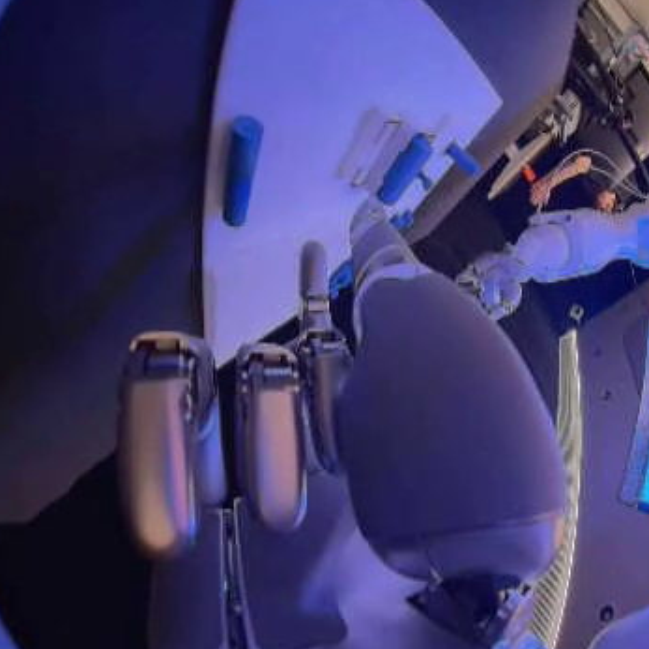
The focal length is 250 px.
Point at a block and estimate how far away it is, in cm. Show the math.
Position in the image: (242, 165)
Endpoints: (237, 227), (247, 117)
Size in pixels = sqrt((247 - 237)**2 + (227 - 117)**2) = 110 px
Real size ~ 5.1 cm
Distance = focal length * real size / size in pixels = 250 * 5.1 / 110 = 11.6 cm
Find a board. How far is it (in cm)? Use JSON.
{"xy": [322, 40], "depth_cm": 8.8}
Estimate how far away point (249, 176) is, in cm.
11.3
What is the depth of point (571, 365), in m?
2.282
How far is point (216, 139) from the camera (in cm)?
9.6
